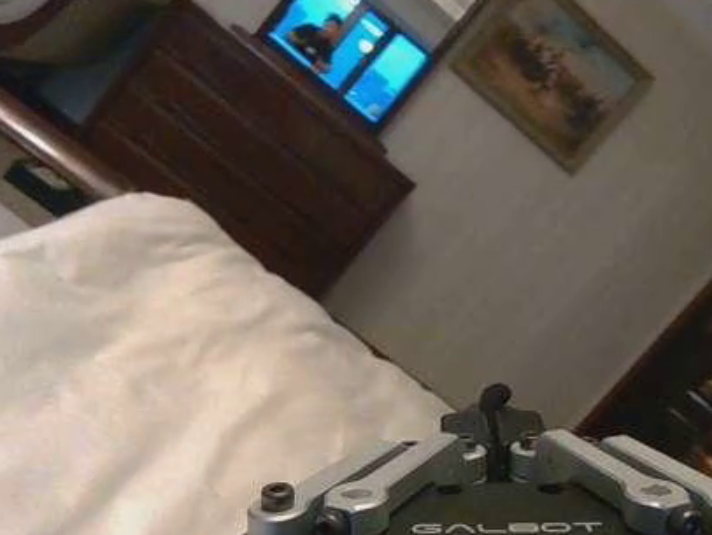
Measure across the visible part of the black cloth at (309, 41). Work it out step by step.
Real span ~ 20.3 cm
Opposite edges: (298, 27), (328, 64)
Span in pixels = sqrt((328 - 298)**2 + (64 - 27)**2) = 48 px
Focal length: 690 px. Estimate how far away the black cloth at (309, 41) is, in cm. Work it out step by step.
Distance from the camera = focal length * real span / span in pixels = 690 * 20.3 / 48 = 291.8 cm
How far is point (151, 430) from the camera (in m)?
0.678
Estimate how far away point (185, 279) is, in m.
1.060
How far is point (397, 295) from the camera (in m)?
3.454
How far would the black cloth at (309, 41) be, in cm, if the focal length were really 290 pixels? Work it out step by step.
Distance from the camera = focal length * real span / span in pixels = 290 * 20.3 / 48 = 122.6 cm
